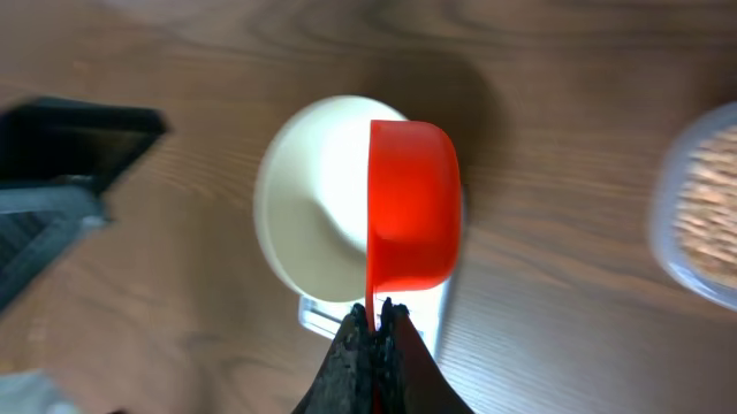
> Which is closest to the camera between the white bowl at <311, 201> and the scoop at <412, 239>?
Should be the scoop.
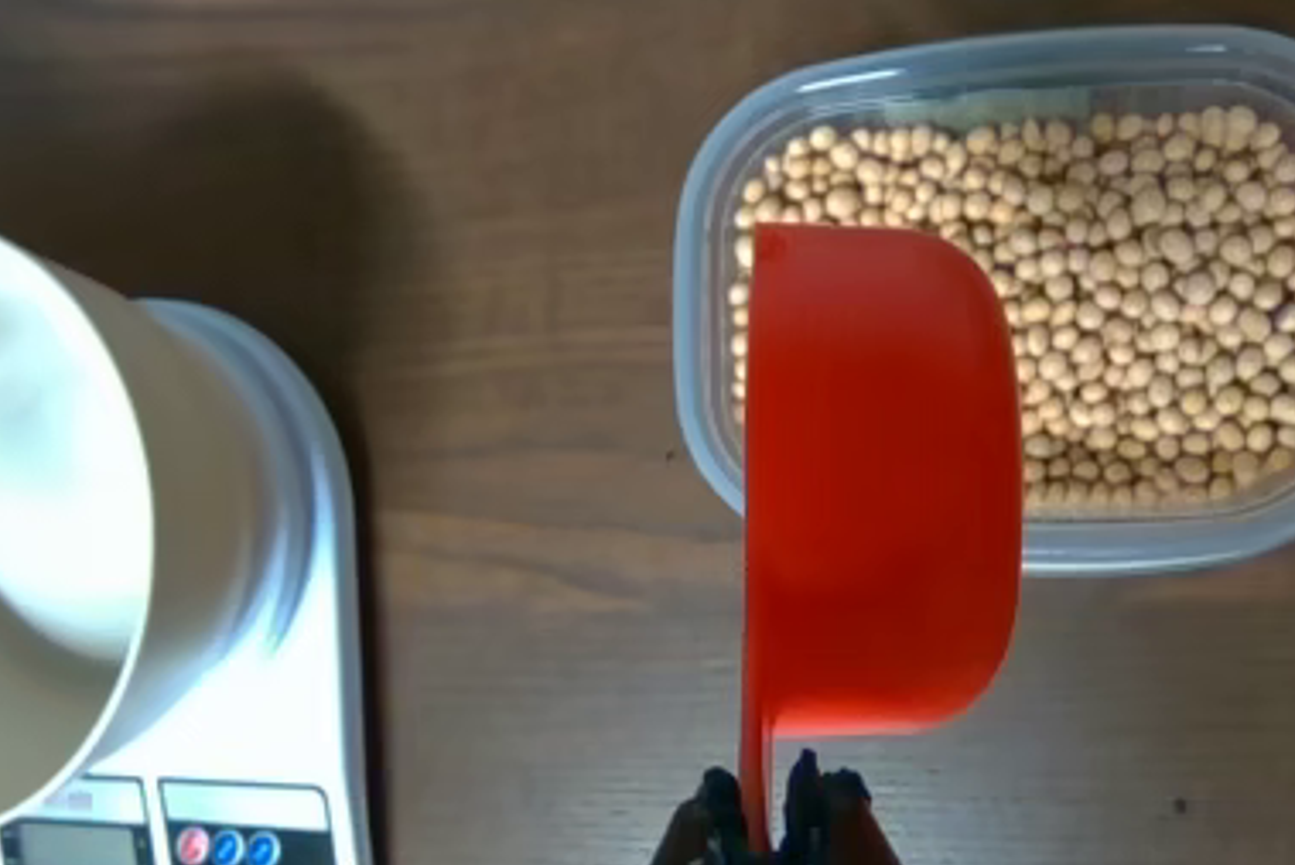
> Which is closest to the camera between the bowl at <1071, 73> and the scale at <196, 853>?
Should be the bowl.
